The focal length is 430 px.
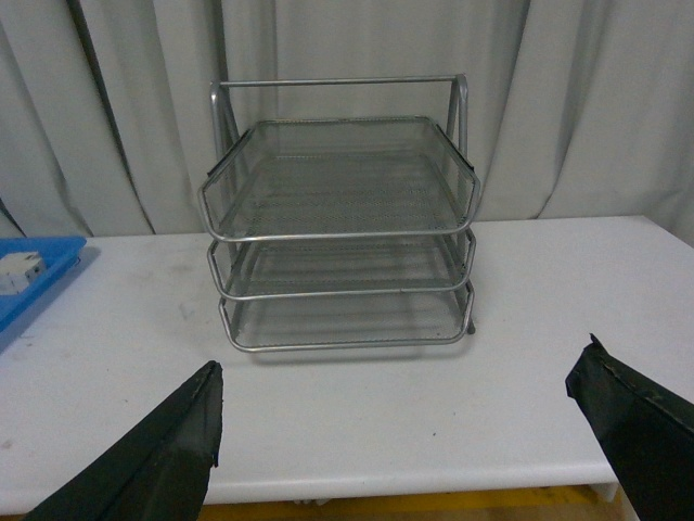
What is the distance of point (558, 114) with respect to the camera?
65.1 cm

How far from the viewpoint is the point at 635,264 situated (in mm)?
633

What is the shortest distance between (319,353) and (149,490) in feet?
1.407

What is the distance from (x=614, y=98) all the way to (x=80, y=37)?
0.765 meters

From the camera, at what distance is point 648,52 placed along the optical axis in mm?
598

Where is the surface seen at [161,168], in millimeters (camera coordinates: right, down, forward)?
(-293, -152, 676)

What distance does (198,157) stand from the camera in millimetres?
651

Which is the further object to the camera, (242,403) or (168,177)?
(168,177)

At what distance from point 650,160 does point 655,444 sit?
2.567 feet

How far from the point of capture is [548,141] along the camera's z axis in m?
0.676

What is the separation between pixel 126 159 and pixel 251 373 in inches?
16.67

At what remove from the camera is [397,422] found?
1.341 feet

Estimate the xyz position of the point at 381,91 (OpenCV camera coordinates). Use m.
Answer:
(0.050, -0.256, 0.635)

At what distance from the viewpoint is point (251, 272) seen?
607mm

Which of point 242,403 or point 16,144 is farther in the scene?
point 16,144

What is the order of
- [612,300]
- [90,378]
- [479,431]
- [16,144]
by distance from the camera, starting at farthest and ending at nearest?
[16,144], [612,300], [90,378], [479,431]

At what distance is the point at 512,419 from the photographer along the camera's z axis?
40.8 cm
